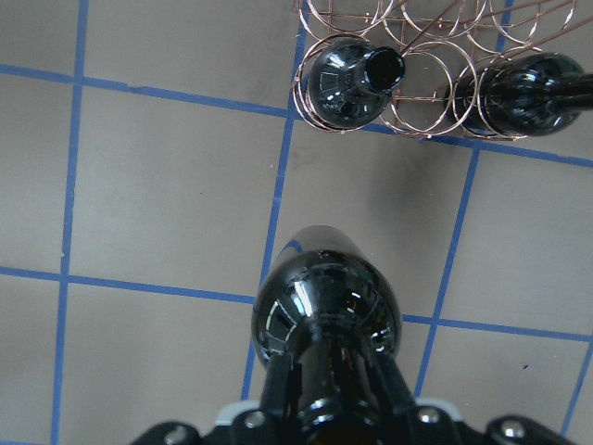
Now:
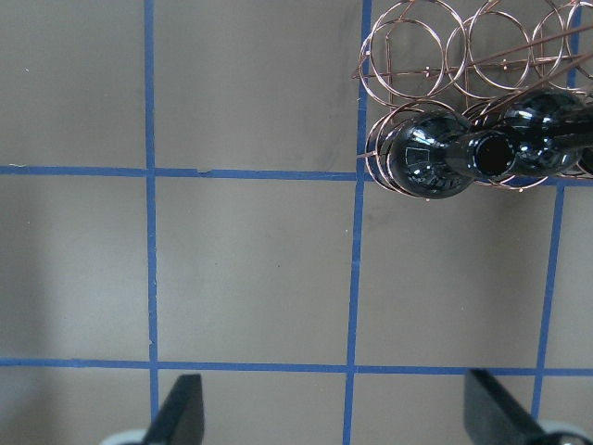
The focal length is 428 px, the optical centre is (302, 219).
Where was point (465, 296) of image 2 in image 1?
[376, 242]
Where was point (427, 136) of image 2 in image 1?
[341, 62]
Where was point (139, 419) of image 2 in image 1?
[44, 331]
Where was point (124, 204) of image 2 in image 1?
[47, 109]
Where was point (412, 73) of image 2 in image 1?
[353, 16]
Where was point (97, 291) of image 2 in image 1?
[11, 196]
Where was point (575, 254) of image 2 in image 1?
[481, 215]
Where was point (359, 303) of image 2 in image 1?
[276, 238]
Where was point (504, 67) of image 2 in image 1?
[439, 24]
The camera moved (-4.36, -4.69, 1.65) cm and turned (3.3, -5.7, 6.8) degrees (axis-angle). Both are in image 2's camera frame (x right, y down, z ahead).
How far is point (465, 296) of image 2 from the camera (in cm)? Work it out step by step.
In image 1: (376, 242)
Lens distortion: small
Corrected for the turn = (376, 242) rotated by (-3.3, 5.7, -6.8) degrees = (425, 256)
Disparity in x = 425 - 465 = -40 px
Pixels from centre = 425 - 302 = 123 px
Depth = (focal length * move right - pixels from centre * move ahead) / disparity = (428 * (-4.36) - 123 * 1.65) / (-40) = (-1866.08 - 202.95) / (-40) = -2069.03 / (-40) = 51.7 cm
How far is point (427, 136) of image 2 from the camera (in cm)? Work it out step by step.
In image 1: (341, 62)
Lens distortion: small
Corrected for the turn = (341, 62) rotated by (-3.3, 5.7, -6.8) degrees = (366, 82)
Disparity in x = 366 - 427 = -61 px
Pixels from centre = 366 - 302 = 64 px
Depth = (focal length * move right - pixels from centre * move ahead) / disparity = (428 * (-4.36) - 64 * 1.65) / (-61) = (-1866.08 - 105.6) / (-61) = -1971.68 / (-61) = 32.3 cm
